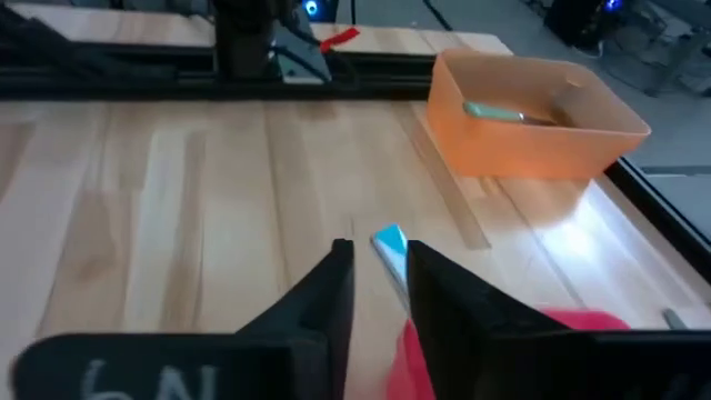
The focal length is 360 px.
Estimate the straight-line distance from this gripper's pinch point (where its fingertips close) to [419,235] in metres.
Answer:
0.184

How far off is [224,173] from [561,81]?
14.99 inches

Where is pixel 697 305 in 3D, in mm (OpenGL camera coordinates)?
(277, -87, -288)

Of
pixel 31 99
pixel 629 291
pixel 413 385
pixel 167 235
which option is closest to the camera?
pixel 413 385

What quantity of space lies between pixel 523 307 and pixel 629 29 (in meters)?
3.887

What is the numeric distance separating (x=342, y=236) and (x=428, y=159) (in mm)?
130

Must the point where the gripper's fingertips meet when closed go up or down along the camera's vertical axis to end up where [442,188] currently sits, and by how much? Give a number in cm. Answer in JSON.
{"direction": "up", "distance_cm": 2.7}

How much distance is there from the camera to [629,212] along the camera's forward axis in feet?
1.146

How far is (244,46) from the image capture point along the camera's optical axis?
0.331 m

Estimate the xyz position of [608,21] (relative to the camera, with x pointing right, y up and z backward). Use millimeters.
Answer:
(1953, 1342, -2733)

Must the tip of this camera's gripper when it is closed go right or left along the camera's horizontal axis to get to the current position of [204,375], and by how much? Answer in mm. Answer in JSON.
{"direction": "left", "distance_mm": 25}

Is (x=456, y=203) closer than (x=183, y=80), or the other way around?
(x=456, y=203)

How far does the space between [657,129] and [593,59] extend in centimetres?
82.1

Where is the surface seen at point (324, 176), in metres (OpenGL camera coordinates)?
(-0.024, 0.018, -0.313)

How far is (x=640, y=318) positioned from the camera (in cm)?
27.1

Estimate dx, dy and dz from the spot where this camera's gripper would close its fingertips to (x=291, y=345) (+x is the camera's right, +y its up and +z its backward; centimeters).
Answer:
(-1.6, 0.4, 7.5)

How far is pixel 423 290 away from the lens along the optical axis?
0.090m

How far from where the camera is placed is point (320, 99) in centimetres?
38.5

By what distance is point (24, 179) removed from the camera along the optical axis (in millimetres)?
260

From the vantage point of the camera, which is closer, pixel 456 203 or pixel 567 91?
pixel 456 203

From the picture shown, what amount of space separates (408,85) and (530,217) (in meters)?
0.192

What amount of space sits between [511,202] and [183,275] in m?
0.277

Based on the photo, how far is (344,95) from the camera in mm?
389

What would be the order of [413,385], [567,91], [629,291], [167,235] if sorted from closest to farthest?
[413,385] < [167,235] < [629,291] < [567,91]

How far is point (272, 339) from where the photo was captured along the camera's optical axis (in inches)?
1.39

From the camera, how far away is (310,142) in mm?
338

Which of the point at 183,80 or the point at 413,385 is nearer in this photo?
the point at 413,385
